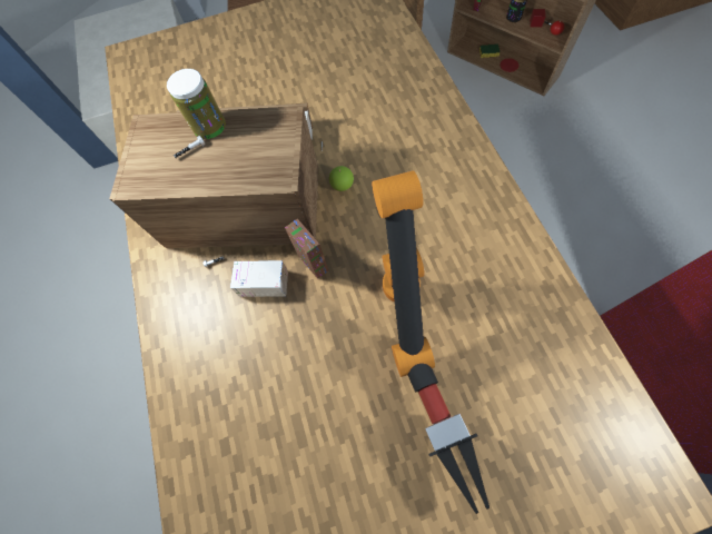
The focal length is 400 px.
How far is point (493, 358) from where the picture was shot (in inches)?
36.67

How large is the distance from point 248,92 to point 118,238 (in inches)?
44.39

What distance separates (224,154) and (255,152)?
7.3cm

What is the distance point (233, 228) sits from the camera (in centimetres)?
100.6

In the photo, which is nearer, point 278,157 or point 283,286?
point 278,157

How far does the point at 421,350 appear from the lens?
84.7cm

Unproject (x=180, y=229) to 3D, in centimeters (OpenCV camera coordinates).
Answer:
(-44.1, -9.4, 101.0)

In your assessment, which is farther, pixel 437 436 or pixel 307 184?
pixel 307 184

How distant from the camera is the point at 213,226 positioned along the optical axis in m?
0.99

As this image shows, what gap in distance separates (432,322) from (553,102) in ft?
5.74

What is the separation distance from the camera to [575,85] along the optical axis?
216.1cm

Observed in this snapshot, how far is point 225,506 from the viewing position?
848 millimetres

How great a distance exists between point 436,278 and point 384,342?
21.1 centimetres

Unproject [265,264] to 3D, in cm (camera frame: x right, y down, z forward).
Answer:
(-22.5, -0.7, 99.5)

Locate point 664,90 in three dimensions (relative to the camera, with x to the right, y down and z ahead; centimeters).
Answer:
(161.8, -92.4, 210.5)

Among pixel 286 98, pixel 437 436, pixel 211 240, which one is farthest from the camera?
pixel 286 98

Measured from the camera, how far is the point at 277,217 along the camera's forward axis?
0.96 meters

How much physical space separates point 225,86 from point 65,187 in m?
1.36

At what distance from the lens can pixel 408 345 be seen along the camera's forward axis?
2.745ft

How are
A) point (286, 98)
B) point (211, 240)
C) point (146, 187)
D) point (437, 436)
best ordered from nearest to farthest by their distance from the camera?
point (437, 436) < point (146, 187) < point (211, 240) < point (286, 98)

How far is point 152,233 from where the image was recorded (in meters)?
1.03

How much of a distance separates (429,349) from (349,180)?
0.51 meters
